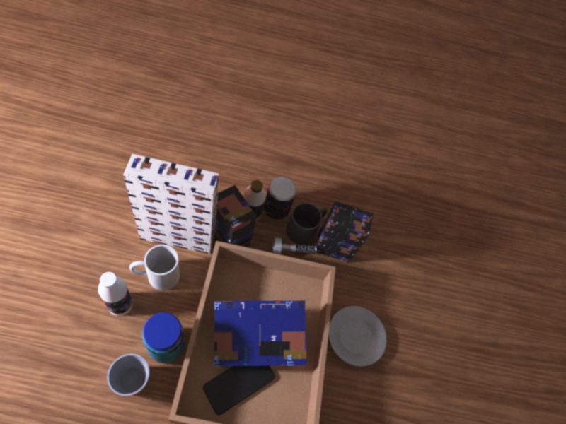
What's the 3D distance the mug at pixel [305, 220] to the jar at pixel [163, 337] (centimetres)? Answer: 50.8
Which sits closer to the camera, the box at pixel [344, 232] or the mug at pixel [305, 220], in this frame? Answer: box
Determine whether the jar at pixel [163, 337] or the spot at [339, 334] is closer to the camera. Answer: jar at pixel [163, 337]
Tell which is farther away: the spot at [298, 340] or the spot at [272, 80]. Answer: spot at [272, 80]
